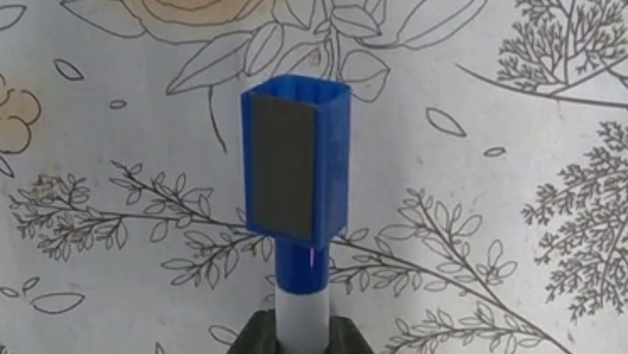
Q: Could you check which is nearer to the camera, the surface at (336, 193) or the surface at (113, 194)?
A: surface at (336, 193)
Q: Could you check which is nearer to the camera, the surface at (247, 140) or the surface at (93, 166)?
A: surface at (247, 140)
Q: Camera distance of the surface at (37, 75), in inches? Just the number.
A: 5.5
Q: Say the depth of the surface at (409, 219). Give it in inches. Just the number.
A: 5.7
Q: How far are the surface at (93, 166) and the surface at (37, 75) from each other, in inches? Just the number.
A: 0.8
